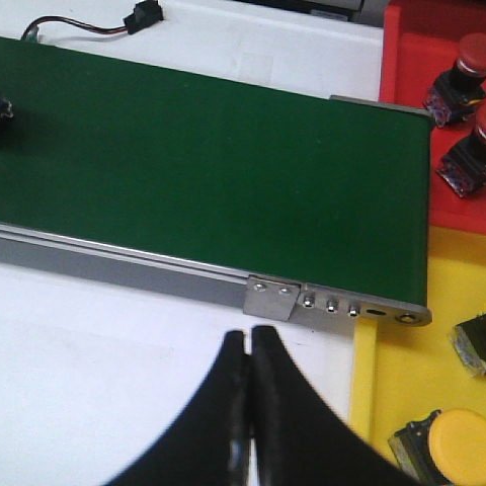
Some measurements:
What distance along the pointing axis separates the jaws from the red button located at [482, 53]? Reply in plain English. 0.312 m or so.
How should the jaws travel relative to themselves to get to the yellow tray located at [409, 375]? Reply in plain English. The move is 0.111 m right, 0.143 m down and 0.189 m forward.
Along the approach direction, how far is the yellow button located at [466, 448] past the fingertips? Reply in plain English. Around 0.101 m to go.
Is the yellow button located at [466, 448] left or right of the robot hand? Reply in plain English. Easy: right.
Side offset from my fingertips to the red button located at [482, 53]? Reply in plain English. For the red button located at [482, 53]: 0.183 m right.
